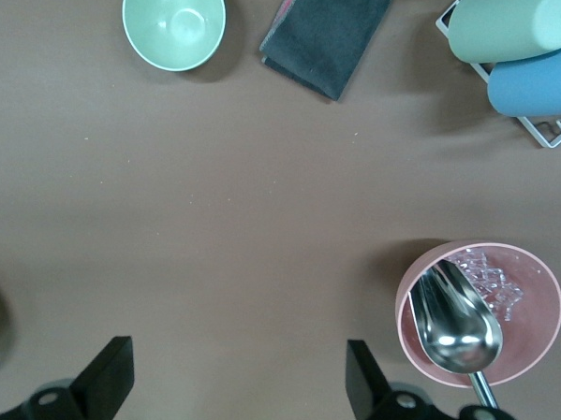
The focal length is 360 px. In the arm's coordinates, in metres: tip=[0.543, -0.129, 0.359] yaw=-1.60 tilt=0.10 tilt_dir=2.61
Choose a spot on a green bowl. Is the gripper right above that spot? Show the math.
Green bowl: pixel (173, 26)
Going straight down, the gripper lands at: (268, 205)
Gap right in the picture ≈ -0.117 m
Gap up in the picture ≈ 0.234 m
Picture right, in the arm's axes = (cos(yaw), sin(yaw)) = (cos(-1.60), sin(-1.60)) = (-0.029, -1.000)
Picture up, in the arm's axes = (-sin(yaw), cos(yaw)) = (1.000, -0.029)
Move = gap right × picture right + gap up × picture up = -0.117 × (-0.029, -1.000) + 0.234 × (1.000, -0.029) = (0.237, 0.110) m
New position = tip + move = (0.543, -0.129) + (0.237, 0.110) = (0.780, -0.019) m
Distance to move = √(0.237² + 0.110²) = 0.261 m
Lined up (within 0.02 m)? 0.261 ≥ 0.02, so no
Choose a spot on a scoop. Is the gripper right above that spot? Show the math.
Scoop: pixel (461, 336)
Going straight down, the gripper lands at: (268, 205)
Gap right in the picture ≈ 0.243 m
Gap up in the picture ≈ -0.154 m
Picture right, in the arm's axes = (cos(yaw), sin(yaw)) = (cos(-1.60), sin(-1.60)) = (-0.029, -1.000)
Picture up, in the arm's axes = (-sin(yaw), cos(yaw)) = (1.000, -0.029)
Move = gap right × picture right + gap up × picture up = 0.243 × (-0.029, -1.000) + (-0.154) × (1.000, -0.029) = (-0.161, -0.239) m
New position = tip + move = (0.543, -0.129) + (-0.161, -0.239) = (0.382, -0.368) m
Distance to move = √((-0.161)² + (-0.239)²) = 0.288 m
Lined up (within 0.02 m)? 0.288 ≥ 0.02, so no
